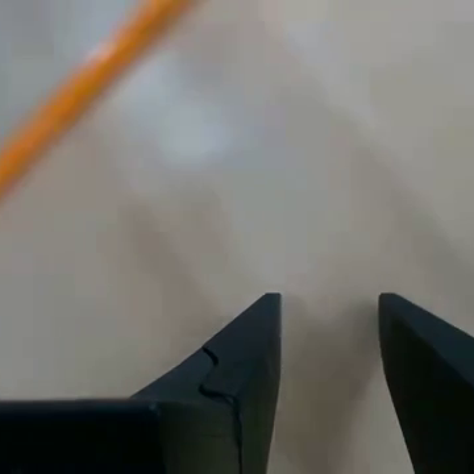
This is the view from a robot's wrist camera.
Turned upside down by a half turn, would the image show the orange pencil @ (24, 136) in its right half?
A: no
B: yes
B
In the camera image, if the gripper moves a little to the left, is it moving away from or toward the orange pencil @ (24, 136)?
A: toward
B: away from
A
